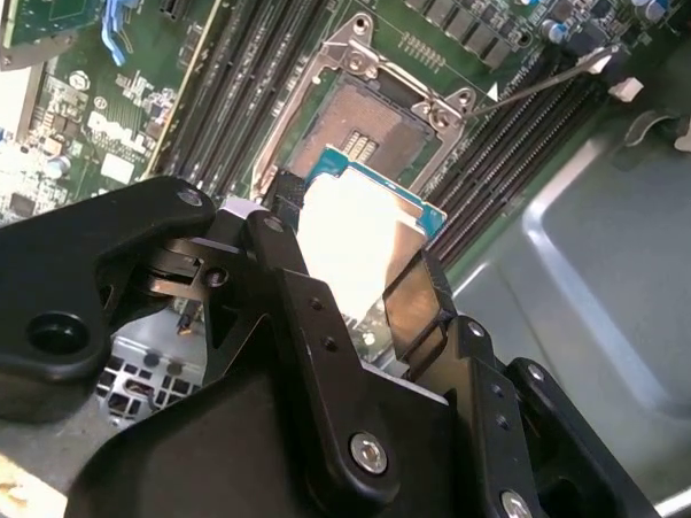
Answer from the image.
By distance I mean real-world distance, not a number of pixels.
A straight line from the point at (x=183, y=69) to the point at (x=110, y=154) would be 0.057 m long.
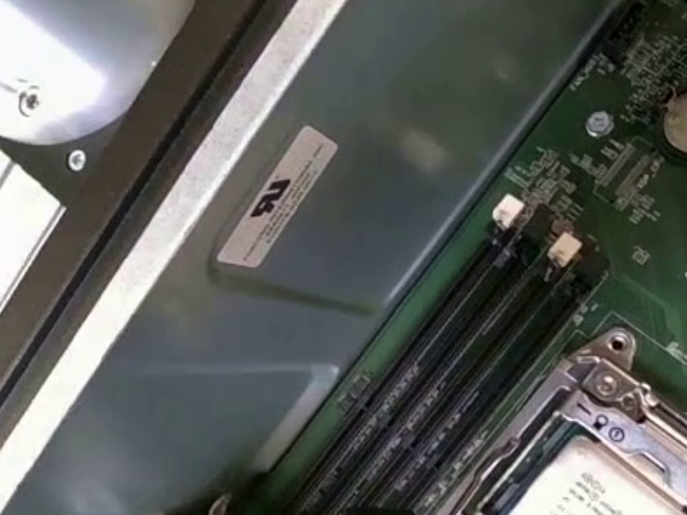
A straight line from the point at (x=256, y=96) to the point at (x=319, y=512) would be 0.178 m long.
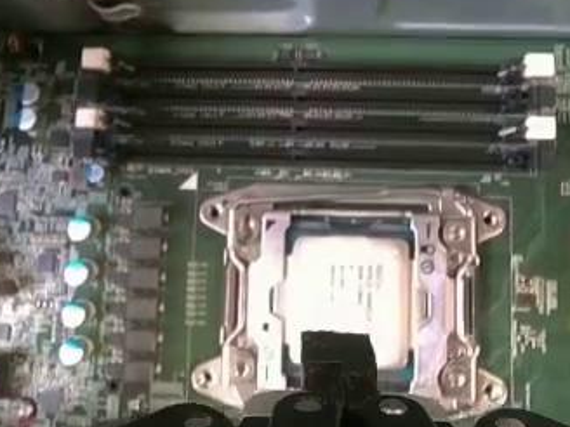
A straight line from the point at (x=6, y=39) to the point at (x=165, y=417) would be 0.170 m long.
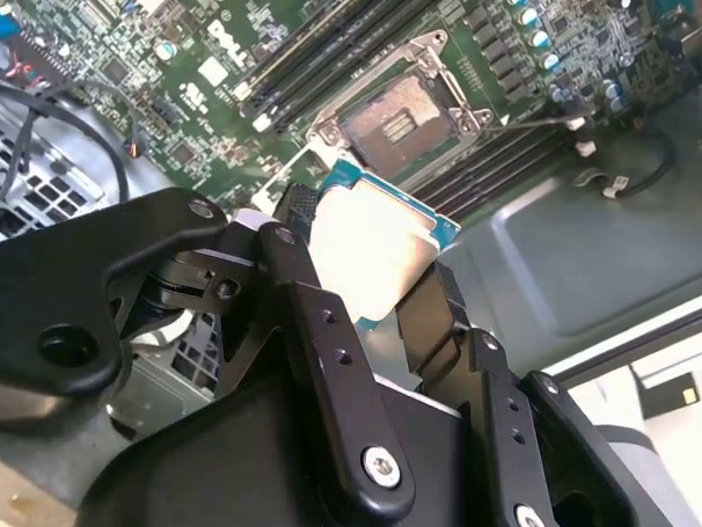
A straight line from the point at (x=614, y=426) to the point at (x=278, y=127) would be 0.333 m long.
